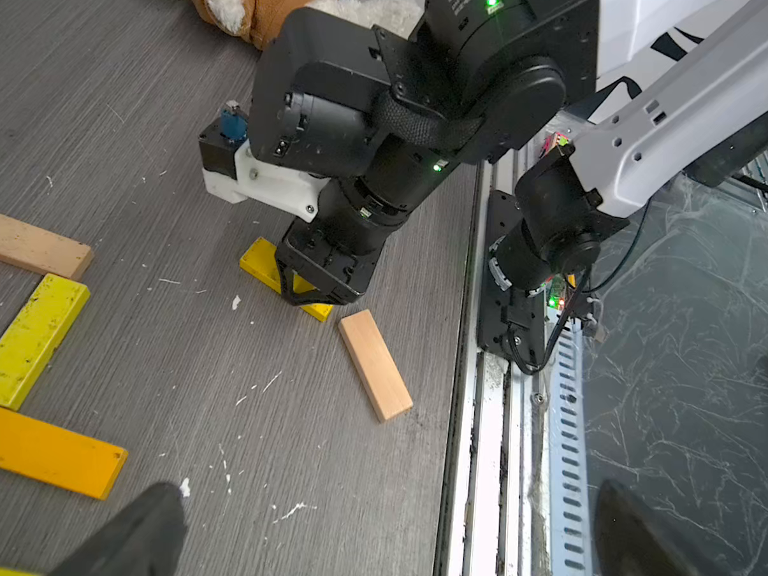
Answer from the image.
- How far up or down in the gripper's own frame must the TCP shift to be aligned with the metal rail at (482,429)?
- 20.7 cm down
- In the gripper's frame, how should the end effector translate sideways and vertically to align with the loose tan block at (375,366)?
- 0.1 cm to the left / 15.1 cm down
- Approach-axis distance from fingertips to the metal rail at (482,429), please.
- Roughly 21.9 cm
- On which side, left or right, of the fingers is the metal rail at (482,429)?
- Right
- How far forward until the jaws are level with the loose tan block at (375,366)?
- Roughly 23.3 cm
